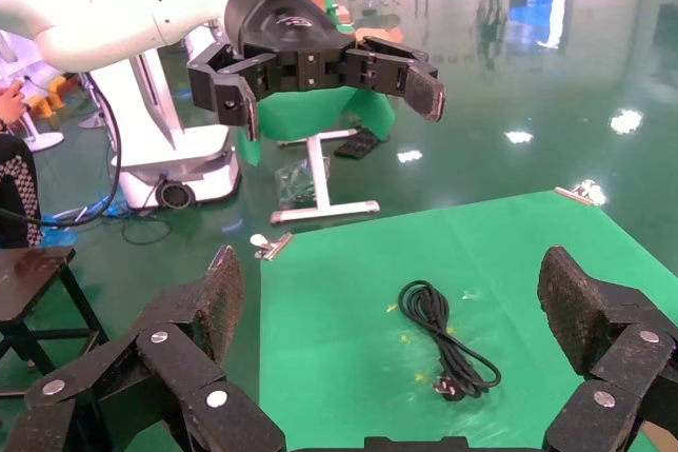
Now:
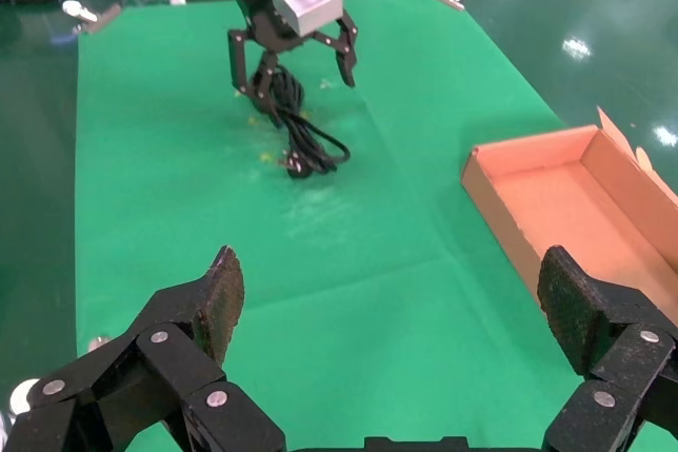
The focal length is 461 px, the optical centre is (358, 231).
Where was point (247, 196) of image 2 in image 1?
[405, 420]
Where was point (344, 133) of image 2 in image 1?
[490, 347]
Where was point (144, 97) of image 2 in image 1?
[312, 318]
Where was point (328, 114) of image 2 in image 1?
[473, 327]
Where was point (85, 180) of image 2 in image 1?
[268, 403]
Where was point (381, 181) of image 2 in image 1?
[534, 402]
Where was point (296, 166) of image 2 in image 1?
[449, 390]
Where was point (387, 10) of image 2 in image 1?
[514, 212]
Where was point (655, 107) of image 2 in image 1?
out of view
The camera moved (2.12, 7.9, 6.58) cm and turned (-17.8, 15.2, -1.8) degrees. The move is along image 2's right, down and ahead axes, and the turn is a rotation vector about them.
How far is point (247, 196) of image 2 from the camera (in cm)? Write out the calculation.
Match in image 1: (405, 420)
Lens distortion: small
Corrected for the turn = (405, 420) rotated by (17.8, -15.2, 1.8) degrees = (279, 267)
Disparity in y = 267 - 196 = 71 px
Pixels from centre = 267 - 231 = 36 px
Depth = (focal length · move down - pixels from centre · move ahead) / disparity = (461 · 7.9 - 36 · 6.58) / 71 = (3641.9 - 236.88) / 71 = 3405.02 / 71 = 48.0 cm
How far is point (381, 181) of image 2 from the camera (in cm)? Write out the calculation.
Match in image 1: (534, 402)
Lens distortion: small
Corrected for the turn = (534, 402) rotated by (17.8, -15.2, 1.8) degrees = (394, 249)
Disparity in y = 249 - 181 = 68 px
Pixels from centre = 249 - 231 = 18 px
Depth = (focal length · move down - pixels from centre · move ahead) / disparity = (461 · 7.9 - 18 · 6.58) / 68 = (3641.9 - 118.44) / 68 = 3523.46 / 68 = 51.8 cm
